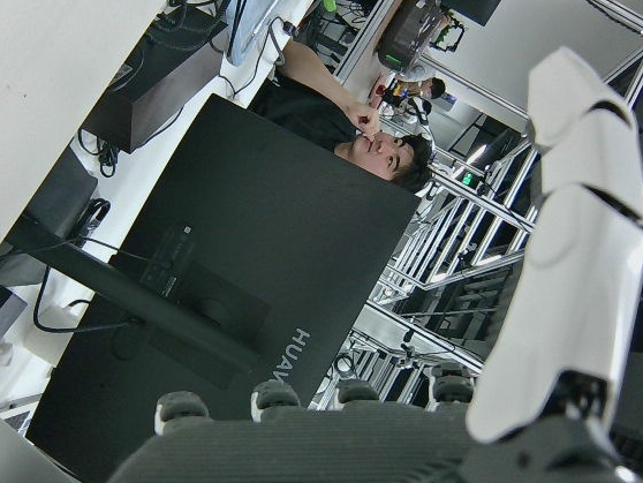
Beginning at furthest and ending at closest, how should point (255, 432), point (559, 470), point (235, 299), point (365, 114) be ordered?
1. point (365, 114)
2. point (235, 299)
3. point (255, 432)
4. point (559, 470)

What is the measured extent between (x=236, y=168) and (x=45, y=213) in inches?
9.25

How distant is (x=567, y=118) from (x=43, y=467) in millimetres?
895

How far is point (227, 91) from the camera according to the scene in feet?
3.535

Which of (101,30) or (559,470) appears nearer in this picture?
(559,470)

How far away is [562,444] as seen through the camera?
2.91 inches

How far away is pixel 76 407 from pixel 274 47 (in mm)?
876

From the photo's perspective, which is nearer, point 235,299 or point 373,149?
point 235,299

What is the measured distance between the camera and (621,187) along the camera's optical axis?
0.291 ft

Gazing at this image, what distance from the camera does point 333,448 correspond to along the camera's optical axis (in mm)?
93

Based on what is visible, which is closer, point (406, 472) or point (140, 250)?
point (406, 472)

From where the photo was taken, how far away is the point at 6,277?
0.659 meters

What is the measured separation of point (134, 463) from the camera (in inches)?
3.72

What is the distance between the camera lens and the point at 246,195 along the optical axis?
0.692m

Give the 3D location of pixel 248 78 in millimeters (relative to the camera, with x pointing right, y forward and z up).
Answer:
(-158, 1164, 351)

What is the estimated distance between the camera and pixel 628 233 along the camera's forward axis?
0.280 ft

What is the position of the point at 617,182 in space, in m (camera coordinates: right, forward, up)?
(0.049, 0.089, 0.010)

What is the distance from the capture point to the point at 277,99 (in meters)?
1.579

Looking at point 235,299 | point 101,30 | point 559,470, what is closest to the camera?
point 559,470

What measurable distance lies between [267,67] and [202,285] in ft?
2.419

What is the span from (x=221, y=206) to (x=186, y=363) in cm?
20.5

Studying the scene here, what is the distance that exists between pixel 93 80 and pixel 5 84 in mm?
108

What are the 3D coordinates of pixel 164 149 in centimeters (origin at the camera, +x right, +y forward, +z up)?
(-27.3, 92.9, 16.0)
